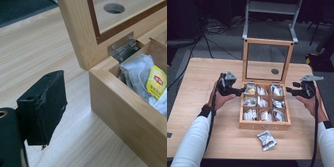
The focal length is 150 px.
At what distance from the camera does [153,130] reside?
10.3 centimetres

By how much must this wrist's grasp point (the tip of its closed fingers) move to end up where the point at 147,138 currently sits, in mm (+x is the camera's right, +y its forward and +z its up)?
(24, 8, -43)

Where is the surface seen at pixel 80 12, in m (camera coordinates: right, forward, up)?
(-0.001, 0.112, 0.052)

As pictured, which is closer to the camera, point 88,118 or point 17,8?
point 88,118

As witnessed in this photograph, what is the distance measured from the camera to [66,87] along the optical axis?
0.216 m

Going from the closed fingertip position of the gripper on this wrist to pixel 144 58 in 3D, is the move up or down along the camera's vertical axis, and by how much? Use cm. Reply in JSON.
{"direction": "up", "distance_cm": 2.9}

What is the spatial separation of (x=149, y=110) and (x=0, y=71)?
21.9 centimetres

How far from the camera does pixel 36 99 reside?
73 millimetres

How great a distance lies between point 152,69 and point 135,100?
0.178 ft

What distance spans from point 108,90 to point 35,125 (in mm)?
68

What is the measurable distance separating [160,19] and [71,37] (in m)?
0.120

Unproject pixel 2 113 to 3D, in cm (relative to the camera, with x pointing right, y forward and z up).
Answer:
(-3.5, 7.4, -1.4)

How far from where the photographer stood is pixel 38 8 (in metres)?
1.650

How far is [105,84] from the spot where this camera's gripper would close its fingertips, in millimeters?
19

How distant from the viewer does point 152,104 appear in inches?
5.51

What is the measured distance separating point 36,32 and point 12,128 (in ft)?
0.871

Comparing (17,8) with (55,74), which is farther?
(17,8)

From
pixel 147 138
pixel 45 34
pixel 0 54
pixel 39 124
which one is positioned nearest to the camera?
pixel 39 124

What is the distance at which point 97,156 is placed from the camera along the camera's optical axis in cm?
15.8

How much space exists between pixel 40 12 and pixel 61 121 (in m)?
1.659

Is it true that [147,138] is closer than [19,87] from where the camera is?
Yes

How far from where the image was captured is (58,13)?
33.8 centimetres

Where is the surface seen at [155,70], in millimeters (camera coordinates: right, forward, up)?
(75, 147, 13)

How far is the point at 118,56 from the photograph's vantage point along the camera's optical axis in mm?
144

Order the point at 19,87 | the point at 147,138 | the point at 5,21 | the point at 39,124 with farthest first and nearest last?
the point at 5,21, the point at 19,87, the point at 147,138, the point at 39,124

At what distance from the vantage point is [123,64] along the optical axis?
14.1cm

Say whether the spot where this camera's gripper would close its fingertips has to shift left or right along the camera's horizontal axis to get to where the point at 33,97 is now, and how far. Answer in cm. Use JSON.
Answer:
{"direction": "left", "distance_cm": 5.1}
